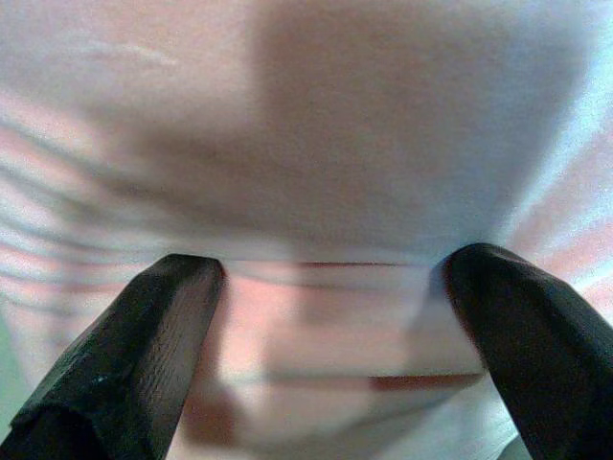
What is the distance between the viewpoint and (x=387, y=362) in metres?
0.105

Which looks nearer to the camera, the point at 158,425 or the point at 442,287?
the point at 158,425

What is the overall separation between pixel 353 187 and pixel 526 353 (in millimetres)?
46

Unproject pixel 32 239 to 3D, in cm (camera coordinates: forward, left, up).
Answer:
(9.1, 6.6, -0.2)

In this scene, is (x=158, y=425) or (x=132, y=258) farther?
(x=132, y=258)

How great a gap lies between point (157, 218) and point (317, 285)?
0.136 ft

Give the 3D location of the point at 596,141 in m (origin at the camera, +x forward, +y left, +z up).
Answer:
(0.078, -0.058, 0.018)

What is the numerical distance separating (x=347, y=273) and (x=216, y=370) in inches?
1.81

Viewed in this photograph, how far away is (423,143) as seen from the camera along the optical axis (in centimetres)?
7.0

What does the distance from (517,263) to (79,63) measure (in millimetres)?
90

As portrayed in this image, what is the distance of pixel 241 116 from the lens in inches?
2.58

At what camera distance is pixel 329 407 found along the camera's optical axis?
11.2cm

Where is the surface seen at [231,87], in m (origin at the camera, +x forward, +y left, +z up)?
(0.063, 0.013, 0.023)

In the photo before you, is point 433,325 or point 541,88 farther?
point 433,325

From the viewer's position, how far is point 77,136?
0.229 ft

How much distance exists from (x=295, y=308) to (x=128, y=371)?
4.8cm

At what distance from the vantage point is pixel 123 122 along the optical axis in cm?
6.7

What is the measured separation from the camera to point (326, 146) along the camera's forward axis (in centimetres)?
6.9

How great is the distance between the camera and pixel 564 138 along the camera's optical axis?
75 millimetres

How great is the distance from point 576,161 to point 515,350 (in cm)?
4.1

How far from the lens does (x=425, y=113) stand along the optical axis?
6.7 centimetres
